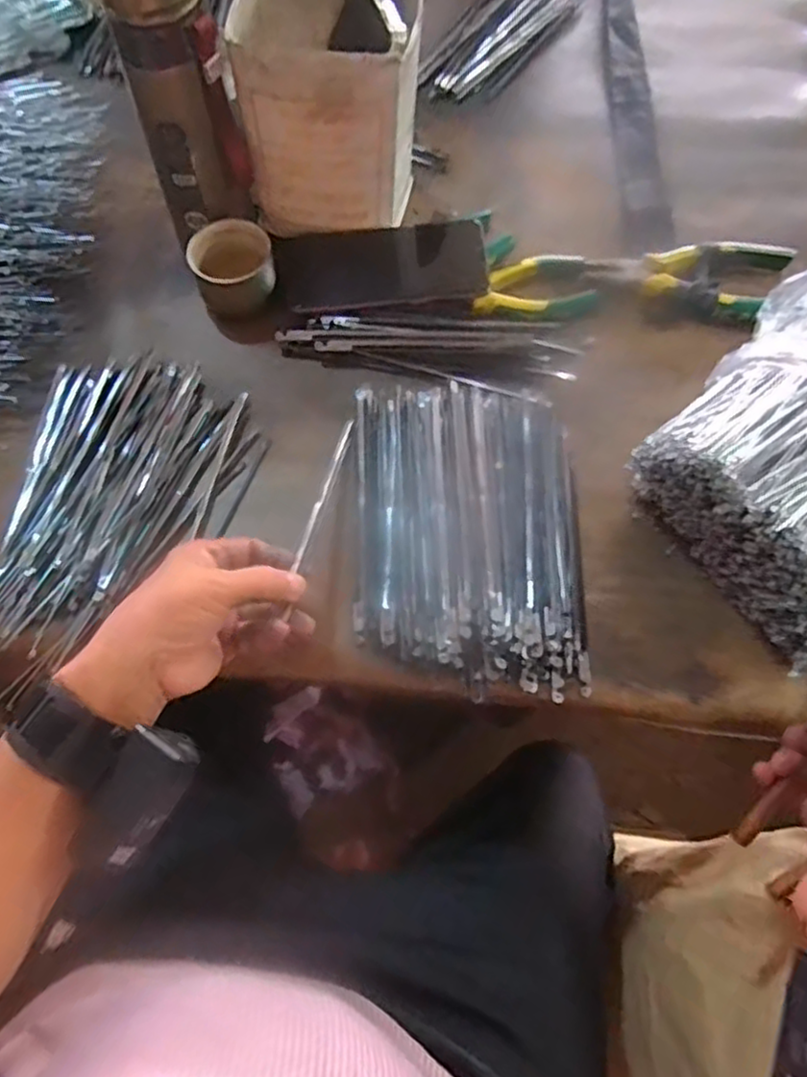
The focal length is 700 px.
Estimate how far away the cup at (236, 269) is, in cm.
54.4
